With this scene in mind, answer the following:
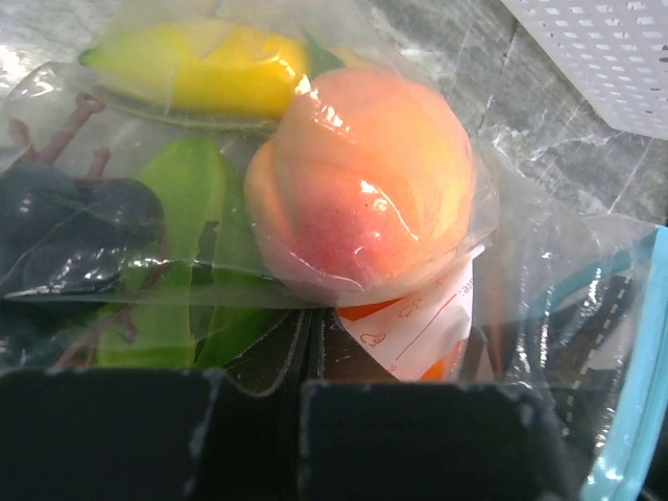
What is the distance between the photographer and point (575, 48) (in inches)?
8.99

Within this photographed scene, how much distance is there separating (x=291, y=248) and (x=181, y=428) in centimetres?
7.6

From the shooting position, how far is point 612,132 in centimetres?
32.6

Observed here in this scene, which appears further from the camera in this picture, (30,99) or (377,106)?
(30,99)

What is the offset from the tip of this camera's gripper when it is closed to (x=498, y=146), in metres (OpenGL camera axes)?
(0.110, 0.085, -0.106)

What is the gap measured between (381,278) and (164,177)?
72 millimetres

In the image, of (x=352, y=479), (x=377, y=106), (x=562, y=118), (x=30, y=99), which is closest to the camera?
(x=352, y=479)

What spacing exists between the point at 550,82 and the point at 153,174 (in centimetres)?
26.7

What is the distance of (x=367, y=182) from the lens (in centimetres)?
10.2

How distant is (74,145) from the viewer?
12.7 cm

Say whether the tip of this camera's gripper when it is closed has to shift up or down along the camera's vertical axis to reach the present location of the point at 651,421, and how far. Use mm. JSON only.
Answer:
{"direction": "down", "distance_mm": 36}

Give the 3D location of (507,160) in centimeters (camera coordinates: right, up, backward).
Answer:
(11.2, 5.9, -25.9)

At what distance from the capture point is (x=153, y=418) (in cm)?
3.1

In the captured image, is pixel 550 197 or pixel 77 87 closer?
pixel 77 87

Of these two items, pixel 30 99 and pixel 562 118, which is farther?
pixel 562 118

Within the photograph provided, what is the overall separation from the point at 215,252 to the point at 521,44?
0.238m

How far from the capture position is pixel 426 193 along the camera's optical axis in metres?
0.105

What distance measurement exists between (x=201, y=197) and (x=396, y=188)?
0.057 meters

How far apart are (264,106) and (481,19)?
0.582 feet

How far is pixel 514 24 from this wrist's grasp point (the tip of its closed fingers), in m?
0.215

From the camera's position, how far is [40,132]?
0.126 metres

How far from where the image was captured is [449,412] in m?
0.032

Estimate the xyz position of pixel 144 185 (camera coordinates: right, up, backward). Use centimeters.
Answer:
(-5.7, 2.1, -12.4)

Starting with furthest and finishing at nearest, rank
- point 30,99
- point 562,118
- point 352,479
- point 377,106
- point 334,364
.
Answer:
point 562,118
point 30,99
point 377,106
point 334,364
point 352,479

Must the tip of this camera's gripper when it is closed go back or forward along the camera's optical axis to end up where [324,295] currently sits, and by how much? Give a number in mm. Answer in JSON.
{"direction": "back", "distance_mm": 34}

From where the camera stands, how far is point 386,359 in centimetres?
12.7

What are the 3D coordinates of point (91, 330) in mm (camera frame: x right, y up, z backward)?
(-72, -23, -121)
